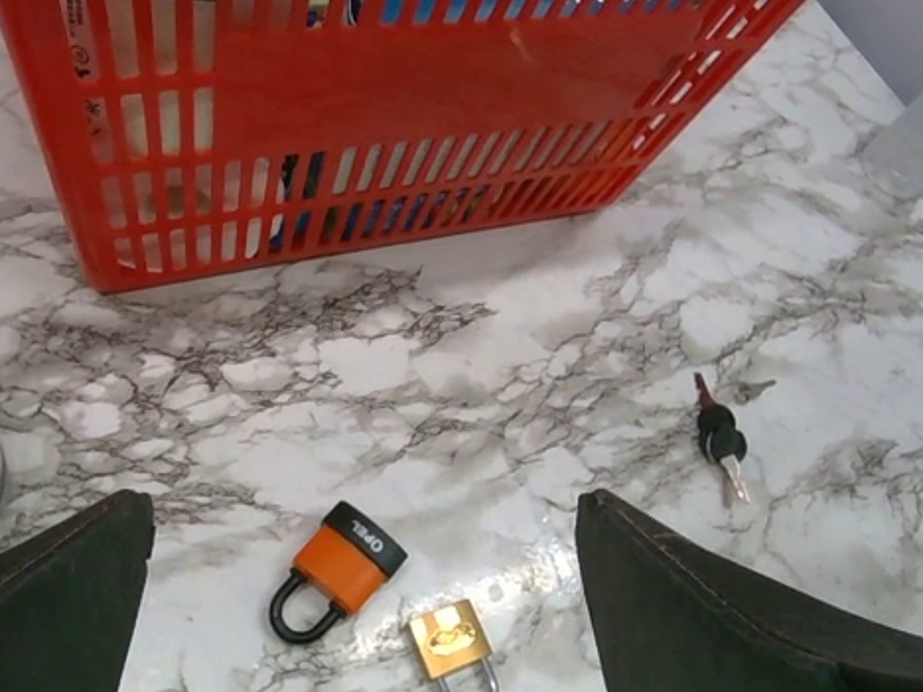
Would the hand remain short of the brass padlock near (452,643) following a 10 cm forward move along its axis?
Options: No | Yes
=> No
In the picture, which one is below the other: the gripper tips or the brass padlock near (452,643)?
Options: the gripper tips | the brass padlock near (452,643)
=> the brass padlock near (452,643)
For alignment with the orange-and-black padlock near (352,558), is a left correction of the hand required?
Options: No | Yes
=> Yes
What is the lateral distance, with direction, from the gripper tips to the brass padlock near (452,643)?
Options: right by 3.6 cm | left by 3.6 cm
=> right by 3.6 cm
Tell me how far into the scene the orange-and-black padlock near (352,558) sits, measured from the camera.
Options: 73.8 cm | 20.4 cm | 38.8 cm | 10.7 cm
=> 38.8 cm
